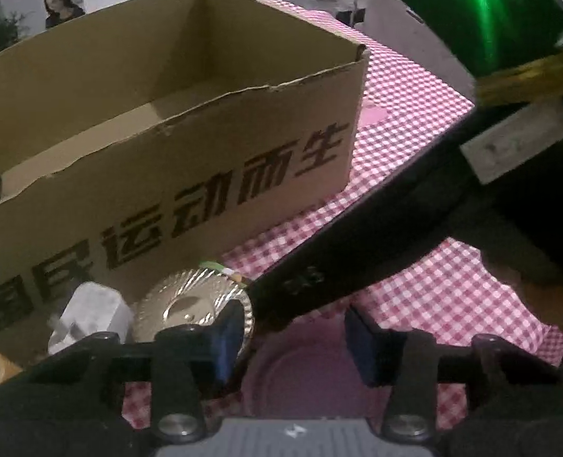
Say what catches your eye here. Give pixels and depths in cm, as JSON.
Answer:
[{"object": "pink dish", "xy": [307, 376], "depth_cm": 19.0}]

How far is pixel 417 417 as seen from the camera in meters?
0.062

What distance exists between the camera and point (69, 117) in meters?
0.316

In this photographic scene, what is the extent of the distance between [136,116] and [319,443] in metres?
0.347

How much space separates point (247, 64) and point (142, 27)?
10.6 centimetres

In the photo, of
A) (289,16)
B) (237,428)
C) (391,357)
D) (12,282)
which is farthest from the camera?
(289,16)

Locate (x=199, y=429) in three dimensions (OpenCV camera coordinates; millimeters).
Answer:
(-14, 35, 61)

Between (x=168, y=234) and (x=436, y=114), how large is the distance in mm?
273

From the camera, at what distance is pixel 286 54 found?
9.99 inches

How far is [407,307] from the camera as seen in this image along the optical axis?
0.714 ft

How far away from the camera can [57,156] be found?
310 mm

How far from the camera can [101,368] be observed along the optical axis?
81 mm

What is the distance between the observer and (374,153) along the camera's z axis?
12.02 inches

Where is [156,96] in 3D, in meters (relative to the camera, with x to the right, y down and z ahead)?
(-0.123, -0.128, 0.357)

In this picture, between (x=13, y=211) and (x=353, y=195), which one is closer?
(x=13, y=211)

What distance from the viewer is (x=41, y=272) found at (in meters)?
0.160

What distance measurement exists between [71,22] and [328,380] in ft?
1.084

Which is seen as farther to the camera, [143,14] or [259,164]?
[143,14]
